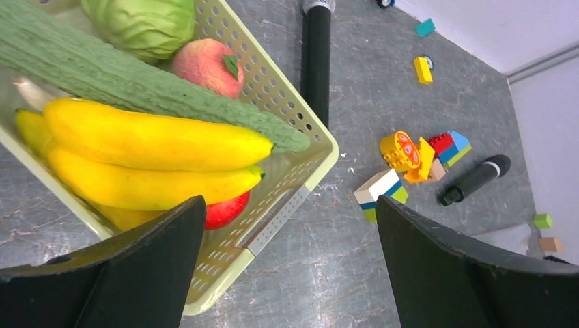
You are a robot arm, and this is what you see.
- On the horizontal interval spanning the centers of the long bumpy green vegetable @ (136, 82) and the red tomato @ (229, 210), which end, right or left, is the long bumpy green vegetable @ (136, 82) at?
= left
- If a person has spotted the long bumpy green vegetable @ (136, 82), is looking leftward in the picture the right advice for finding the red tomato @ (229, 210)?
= no
